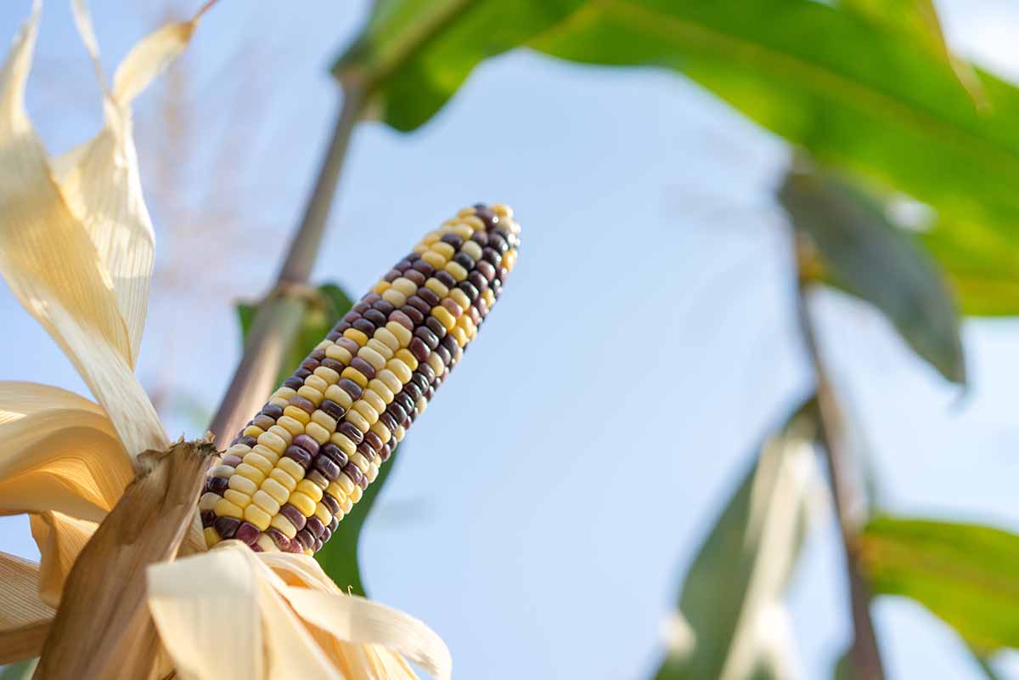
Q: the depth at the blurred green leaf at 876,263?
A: ~759 mm
